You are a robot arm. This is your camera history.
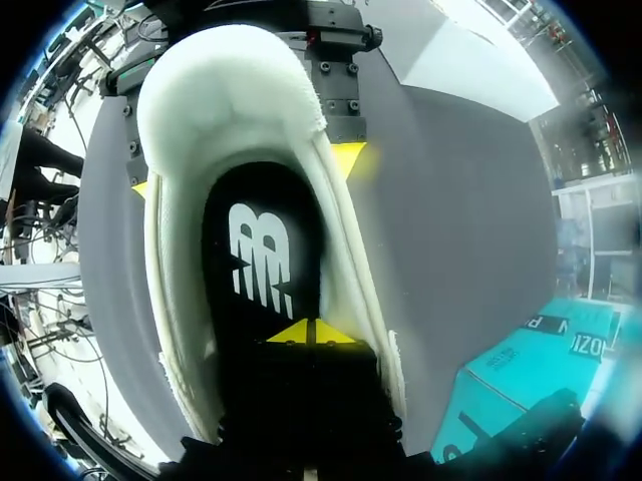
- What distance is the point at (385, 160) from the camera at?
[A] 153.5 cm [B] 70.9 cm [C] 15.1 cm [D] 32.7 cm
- C
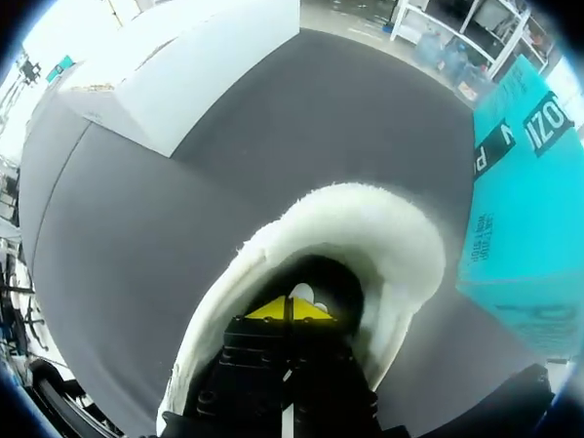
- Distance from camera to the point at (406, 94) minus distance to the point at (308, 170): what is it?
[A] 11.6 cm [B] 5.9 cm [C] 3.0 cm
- C
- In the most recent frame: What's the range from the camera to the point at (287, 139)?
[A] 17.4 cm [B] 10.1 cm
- A
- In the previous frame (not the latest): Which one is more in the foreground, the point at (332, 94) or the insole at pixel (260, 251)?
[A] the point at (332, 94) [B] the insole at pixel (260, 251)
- A
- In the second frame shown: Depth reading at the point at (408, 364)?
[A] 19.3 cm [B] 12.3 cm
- B
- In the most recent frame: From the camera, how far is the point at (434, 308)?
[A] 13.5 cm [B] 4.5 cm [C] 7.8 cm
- A
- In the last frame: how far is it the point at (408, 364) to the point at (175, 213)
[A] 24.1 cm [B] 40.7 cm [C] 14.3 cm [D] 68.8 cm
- A
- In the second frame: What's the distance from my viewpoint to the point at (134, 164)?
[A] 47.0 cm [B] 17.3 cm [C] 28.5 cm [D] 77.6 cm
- B
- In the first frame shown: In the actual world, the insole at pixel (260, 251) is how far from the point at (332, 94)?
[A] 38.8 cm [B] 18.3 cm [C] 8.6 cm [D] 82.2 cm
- C
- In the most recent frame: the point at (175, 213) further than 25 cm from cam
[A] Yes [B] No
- B
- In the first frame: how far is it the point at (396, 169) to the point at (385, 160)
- 1.1 cm.
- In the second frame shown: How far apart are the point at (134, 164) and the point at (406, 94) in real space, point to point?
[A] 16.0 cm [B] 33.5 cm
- B
